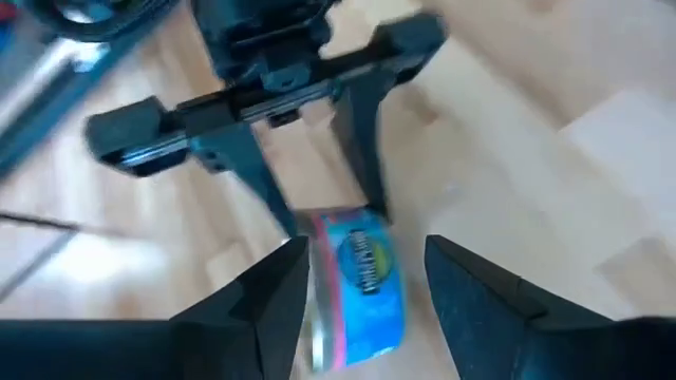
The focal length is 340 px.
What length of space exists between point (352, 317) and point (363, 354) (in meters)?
0.022

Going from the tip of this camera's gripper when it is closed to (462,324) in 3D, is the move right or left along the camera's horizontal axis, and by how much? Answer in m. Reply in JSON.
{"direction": "right", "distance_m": 0.019}

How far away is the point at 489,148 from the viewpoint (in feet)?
0.705

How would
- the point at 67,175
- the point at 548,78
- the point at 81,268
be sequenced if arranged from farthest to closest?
1. the point at 67,175
2. the point at 81,268
3. the point at 548,78

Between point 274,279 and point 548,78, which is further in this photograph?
point 548,78

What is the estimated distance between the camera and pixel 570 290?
0.578 feet

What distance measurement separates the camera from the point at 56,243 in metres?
0.398

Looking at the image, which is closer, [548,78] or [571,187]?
[571,187]

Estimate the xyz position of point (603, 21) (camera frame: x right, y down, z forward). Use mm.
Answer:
(161, -105, 206)

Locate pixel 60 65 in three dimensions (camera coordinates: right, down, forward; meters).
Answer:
(-0.409, -0.187, 0.496)

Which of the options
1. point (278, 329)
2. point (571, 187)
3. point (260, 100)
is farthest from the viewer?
point (571, 187)

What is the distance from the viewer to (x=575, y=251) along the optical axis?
0.180 metres

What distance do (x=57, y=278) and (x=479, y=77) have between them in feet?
1.536

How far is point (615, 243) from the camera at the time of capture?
0.174 m

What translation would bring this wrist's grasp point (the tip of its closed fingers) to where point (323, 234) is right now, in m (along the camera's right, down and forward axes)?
(-0.018, 0.000, 0.045)

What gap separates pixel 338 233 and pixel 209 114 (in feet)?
0.261

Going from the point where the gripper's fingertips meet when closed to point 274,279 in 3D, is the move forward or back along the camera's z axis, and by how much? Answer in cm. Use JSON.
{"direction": "back", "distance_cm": 3.6}

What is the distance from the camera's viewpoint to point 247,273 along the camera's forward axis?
7.7 cm

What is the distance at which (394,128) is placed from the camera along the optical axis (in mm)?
248

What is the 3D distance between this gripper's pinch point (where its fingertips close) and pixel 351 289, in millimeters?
43

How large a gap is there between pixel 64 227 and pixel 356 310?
0.400 meters

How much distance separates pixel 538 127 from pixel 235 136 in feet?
0.576

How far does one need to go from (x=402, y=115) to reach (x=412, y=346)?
0.506 ft

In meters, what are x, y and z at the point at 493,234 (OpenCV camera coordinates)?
(0.090, 0.024, 0.200)

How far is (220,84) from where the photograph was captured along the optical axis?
0.352 meters

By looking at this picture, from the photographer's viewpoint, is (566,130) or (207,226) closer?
(566,130)

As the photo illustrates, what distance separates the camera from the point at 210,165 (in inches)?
6.69
